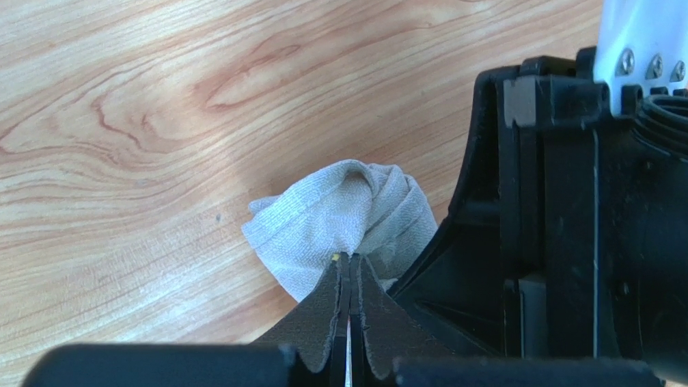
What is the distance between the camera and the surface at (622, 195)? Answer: 9.1 cm
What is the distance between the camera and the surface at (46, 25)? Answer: 18.2 cm
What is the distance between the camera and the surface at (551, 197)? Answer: 8.9 cm
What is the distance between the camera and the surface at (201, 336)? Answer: 19.3 cm
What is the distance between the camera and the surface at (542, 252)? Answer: 10.3 cm
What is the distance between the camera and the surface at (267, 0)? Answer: 19.7 cm
